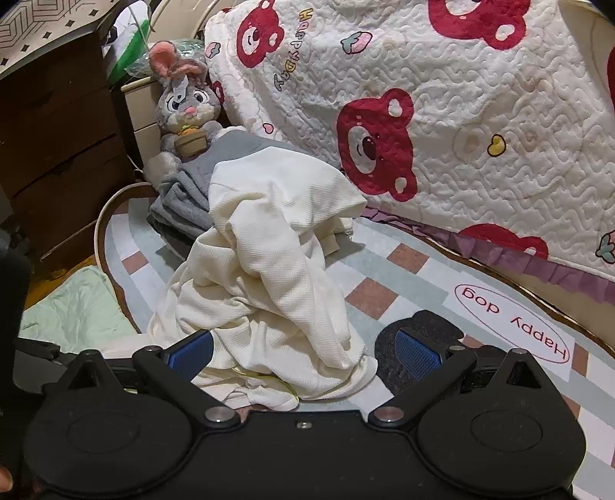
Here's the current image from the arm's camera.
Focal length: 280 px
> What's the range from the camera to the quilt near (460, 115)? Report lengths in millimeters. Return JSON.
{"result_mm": 395}
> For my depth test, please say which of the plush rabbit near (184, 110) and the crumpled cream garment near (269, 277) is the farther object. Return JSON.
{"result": "plush rabbit"}
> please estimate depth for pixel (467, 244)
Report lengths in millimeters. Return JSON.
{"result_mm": 517}
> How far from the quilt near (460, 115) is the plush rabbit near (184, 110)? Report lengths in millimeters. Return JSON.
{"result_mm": 707}
